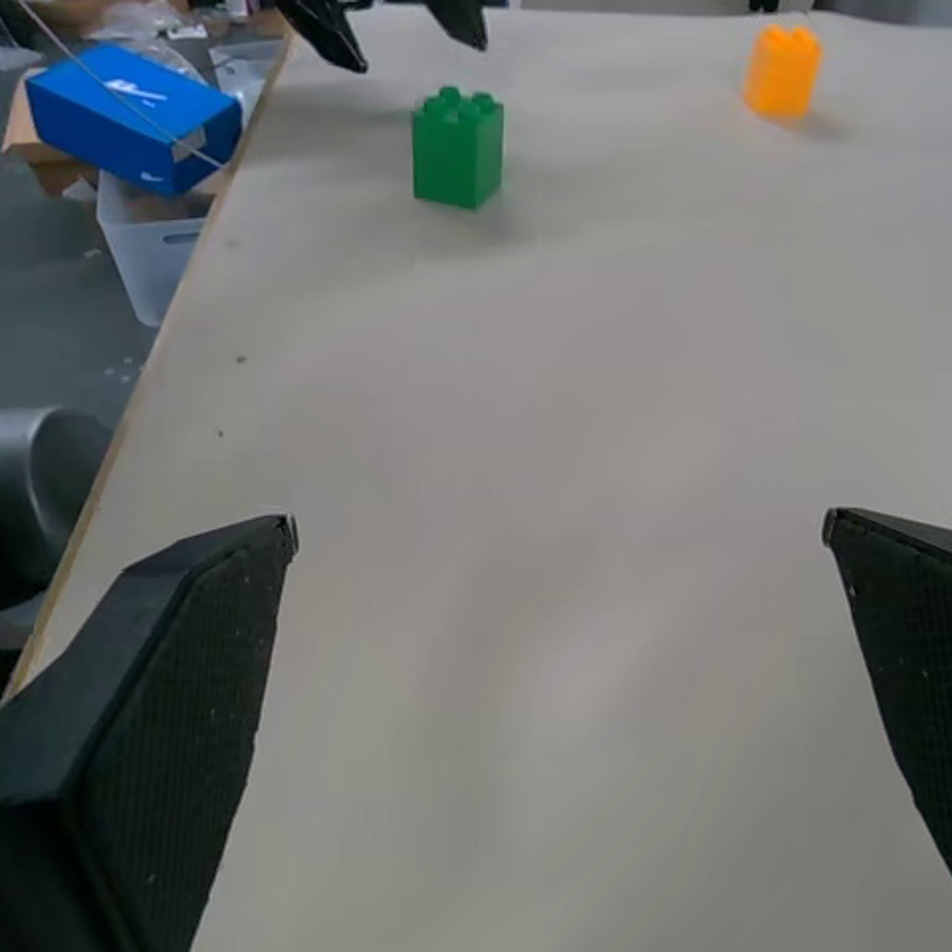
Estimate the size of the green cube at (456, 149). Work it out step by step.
True span ~ 4.5 cm
Edges: (453, 204), (460, 91)
Span in the image = sqrt((460 - 453)**2 + (204 - 91)**2) = 113 px
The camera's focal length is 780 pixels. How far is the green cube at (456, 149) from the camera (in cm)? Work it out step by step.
Distance = focal length * true span / span in the image = 780 * 4.5 / 113 = 31.1 cm
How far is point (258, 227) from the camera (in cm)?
32.7
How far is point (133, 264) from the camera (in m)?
1.168
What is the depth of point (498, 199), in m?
0.354
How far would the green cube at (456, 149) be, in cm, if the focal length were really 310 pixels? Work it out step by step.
Distance = focal length * true span / span in the image = 310 * 4.5 / 113 = 12.3 cm
